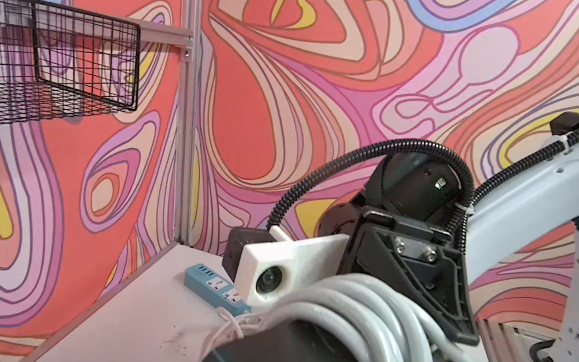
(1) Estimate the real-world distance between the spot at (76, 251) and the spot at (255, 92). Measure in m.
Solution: Taking depth into account, the spot at (76, 251) and the spot at (255, 92) are 0.474 metres apart.
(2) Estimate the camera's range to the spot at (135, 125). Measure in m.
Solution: The spot at (135, 125) appears at a camera distance of 0.730 metres.
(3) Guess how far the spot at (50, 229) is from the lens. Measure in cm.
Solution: From where the picture was taken, the spot at (50, 229) is about 55.6 centimetres away.
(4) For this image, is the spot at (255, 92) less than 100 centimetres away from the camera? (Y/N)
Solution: Y
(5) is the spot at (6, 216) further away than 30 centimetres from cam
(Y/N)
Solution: Y
